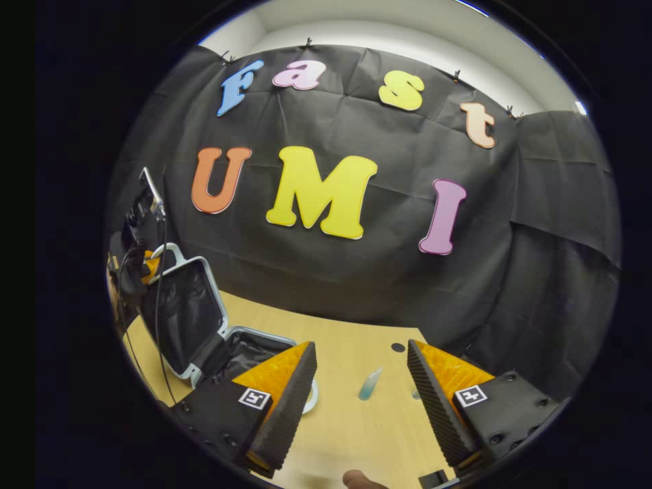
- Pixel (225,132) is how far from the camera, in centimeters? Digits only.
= 79.8
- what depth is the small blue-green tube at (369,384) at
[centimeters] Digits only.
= 40.2
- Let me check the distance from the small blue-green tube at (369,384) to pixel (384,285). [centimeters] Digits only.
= 47.5
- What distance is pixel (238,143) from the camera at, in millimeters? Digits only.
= 801
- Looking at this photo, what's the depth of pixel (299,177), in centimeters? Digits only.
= 78.0
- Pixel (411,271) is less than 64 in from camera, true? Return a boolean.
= true
